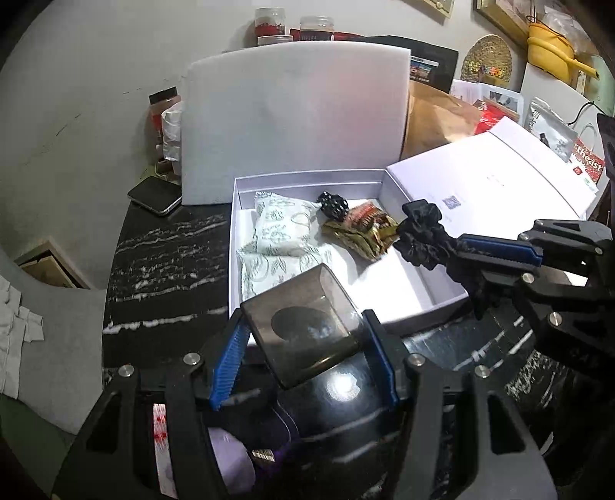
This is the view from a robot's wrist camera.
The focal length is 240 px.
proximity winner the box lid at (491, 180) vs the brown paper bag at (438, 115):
The box lid.
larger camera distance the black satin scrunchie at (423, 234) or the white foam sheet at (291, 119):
The white foam sheet.
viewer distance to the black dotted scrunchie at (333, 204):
280 millimetres.
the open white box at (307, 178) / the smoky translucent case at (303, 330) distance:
265 millimetres.
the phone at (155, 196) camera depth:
357 millimetres.
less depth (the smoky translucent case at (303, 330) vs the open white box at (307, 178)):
The smoky translucent case.
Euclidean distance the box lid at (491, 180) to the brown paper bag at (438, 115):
140 millimetres.
